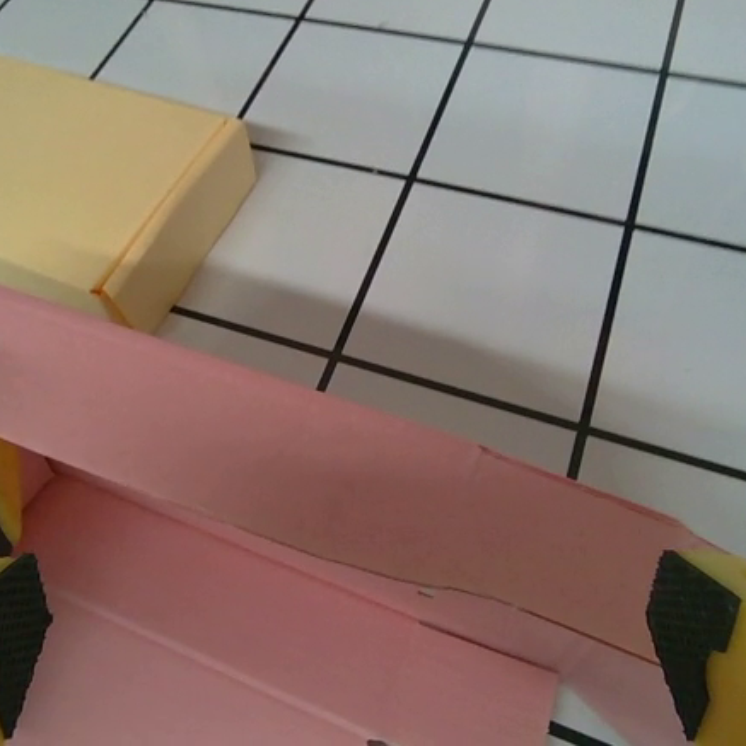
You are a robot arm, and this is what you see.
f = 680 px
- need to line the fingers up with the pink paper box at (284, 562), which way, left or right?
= left
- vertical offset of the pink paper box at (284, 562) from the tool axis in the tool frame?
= Down: 103 millimetres
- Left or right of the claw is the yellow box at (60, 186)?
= left
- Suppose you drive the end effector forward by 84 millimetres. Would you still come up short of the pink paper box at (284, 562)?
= Yep
